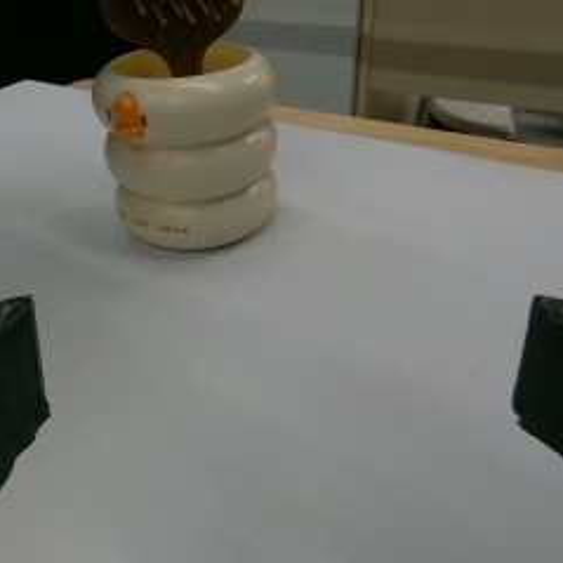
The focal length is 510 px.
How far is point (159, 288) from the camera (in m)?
0.282
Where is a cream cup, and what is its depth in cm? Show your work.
Pixel: (182, 227)
Edge pixels: (122, 221), (275, 207)
Size in pixels = √((275 − 122)² + (221 − 207)²) = 154 px
Real size ≈ 9.3 cm
Distance from the camera = focal length × real size / size in pixels = 510 × 9.3 / 154 = 30.8 cm
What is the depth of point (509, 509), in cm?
17.0
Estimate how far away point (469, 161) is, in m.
0.383
